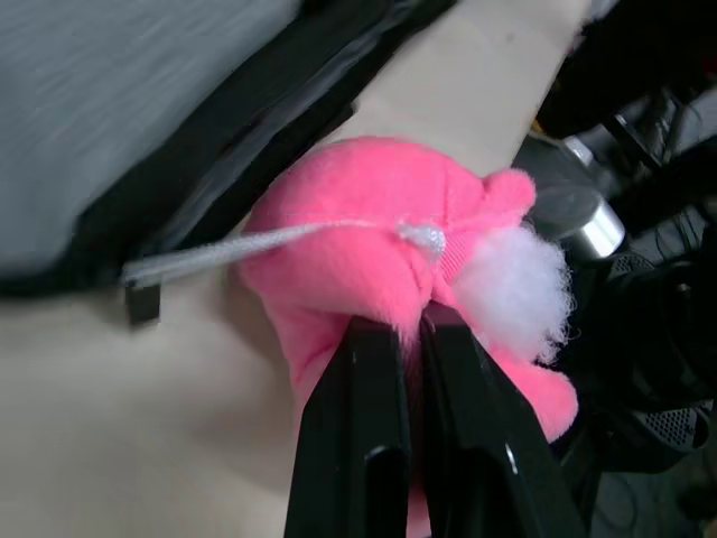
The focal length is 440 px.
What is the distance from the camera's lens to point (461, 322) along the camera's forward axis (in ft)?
0.26

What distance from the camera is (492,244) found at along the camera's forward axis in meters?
0.11

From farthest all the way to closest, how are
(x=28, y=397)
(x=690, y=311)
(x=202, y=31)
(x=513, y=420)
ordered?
(x=690, y=311) → (x=202, y=31) → (x=28, y=397) → (x=513, y=420)

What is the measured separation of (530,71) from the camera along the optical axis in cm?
23.0

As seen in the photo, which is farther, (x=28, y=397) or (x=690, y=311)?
(x=690, y=311)

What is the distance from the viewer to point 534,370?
0.351 feet

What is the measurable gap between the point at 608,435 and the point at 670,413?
3.6 cm

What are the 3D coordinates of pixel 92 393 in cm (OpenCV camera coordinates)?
(-6.1, 2.9, 10.0)

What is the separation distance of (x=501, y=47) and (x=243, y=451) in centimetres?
22.4

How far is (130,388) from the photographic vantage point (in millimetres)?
104

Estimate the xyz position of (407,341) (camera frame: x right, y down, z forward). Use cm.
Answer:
(0.8, 1.3, 7.7)

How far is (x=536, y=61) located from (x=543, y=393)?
200 mm

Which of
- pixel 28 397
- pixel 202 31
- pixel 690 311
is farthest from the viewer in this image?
pixel 690 311

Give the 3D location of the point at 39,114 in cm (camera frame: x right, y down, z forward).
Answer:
(-8.7, -4.2, 11.9)

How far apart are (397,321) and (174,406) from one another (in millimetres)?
63

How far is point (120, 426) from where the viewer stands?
0.329 ft

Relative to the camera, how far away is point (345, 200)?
0.308ft

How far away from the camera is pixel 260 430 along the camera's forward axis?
0.11m

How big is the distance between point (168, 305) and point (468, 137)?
140 mm

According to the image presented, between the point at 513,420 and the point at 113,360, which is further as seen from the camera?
the point at 113,360

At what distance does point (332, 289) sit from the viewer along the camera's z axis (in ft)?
0.28

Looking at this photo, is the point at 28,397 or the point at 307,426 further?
the point at 28,397
